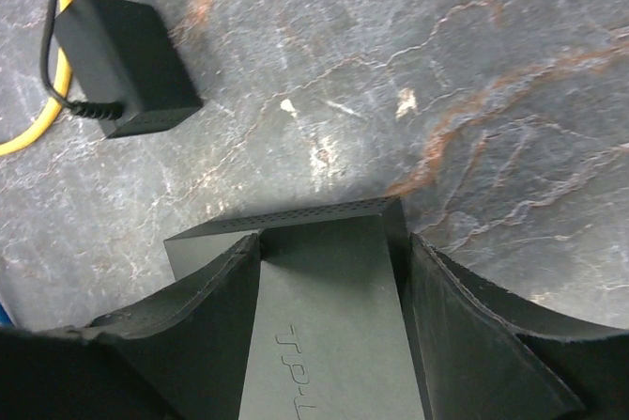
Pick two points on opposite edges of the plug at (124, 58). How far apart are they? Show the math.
Real size ≈ 4.1 cm
Endpoints: (79, 81), (168, 36)
Apparent size = √((168 - 79)² + (81 - 36)²) = 100 px
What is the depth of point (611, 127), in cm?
12.3
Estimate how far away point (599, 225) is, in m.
0.131
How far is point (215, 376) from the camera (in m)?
0.093
